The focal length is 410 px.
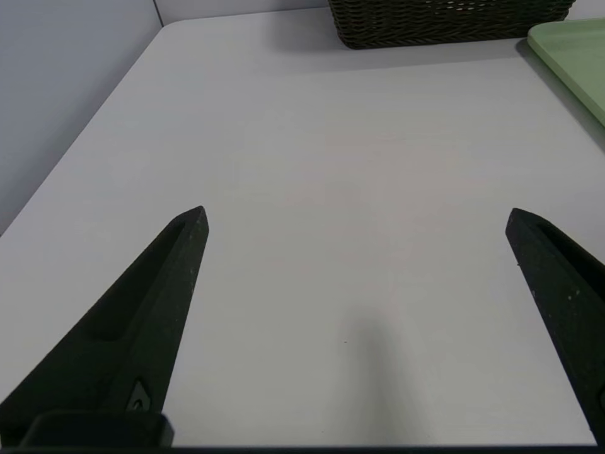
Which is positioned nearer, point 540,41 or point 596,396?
point 596,396

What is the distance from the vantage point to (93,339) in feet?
0.246

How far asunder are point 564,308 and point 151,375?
9.0 centimetres

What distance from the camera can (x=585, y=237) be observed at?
22.1 cm

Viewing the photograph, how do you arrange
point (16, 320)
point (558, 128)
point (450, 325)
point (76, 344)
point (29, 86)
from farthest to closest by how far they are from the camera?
1. point (29, 86)
2. point (558, 128)
3. point (16, 320)
4. point (450, 325)
5. point (76, 344)

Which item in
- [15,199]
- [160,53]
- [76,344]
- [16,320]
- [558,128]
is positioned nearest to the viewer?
[76,344]

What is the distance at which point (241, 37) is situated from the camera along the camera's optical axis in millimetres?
514

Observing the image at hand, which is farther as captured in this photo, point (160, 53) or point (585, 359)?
point (160, 53)

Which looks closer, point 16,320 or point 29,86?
point 16,320

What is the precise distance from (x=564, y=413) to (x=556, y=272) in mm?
106

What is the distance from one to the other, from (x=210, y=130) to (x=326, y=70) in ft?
0.463

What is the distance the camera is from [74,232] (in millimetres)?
284

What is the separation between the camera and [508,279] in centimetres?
20.9

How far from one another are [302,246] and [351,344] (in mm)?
72

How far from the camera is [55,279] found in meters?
0.254

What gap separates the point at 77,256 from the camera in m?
0.266

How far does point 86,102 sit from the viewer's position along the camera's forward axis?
420 millimetres

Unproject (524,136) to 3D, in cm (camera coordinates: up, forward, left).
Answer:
(6.8, 29.7, -16.8)

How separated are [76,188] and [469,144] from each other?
0.989ft

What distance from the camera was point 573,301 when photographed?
0.085 meters

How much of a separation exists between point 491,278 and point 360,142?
0.151 meters

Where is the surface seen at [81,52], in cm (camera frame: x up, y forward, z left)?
(17.5, 41.7, 22.1)

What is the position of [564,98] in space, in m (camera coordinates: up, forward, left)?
(0.108, 0.327, -0.221)
